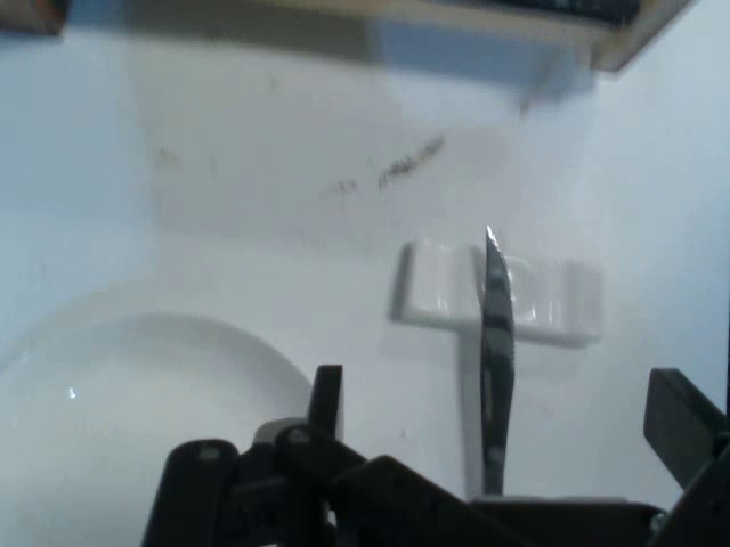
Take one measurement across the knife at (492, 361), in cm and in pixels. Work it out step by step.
Physical size ≈ 1.6 cm
Edge pixels: (480, 361), (513, 361)
Apparent size = 513 − 480 = 33 px
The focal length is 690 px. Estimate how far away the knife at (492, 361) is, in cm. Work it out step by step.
Depth = focal length × physical size ÷ apparent size = 690 × 1.6 ÷ 33 = 33.5 cm
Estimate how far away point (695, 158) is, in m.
0.385
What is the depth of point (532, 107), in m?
0.382
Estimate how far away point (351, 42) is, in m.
0.378
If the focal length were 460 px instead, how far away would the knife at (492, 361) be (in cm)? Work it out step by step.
Depth = focal length × physical size ÷ apparent size = 460 × 1.6 ÷ 33 = 22.3 cm
